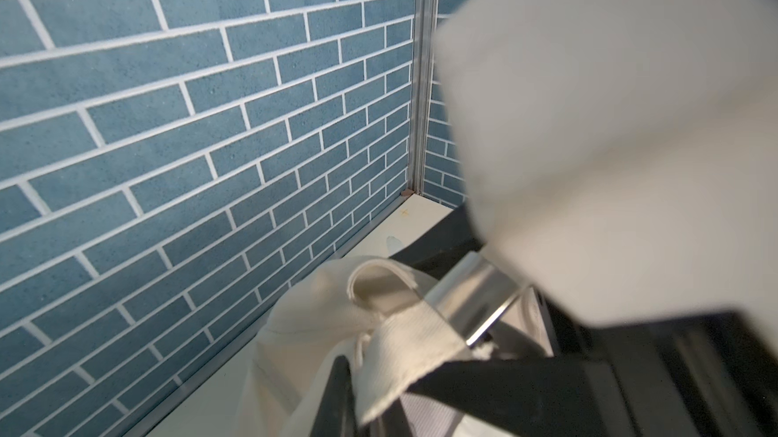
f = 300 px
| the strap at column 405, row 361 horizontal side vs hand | right |
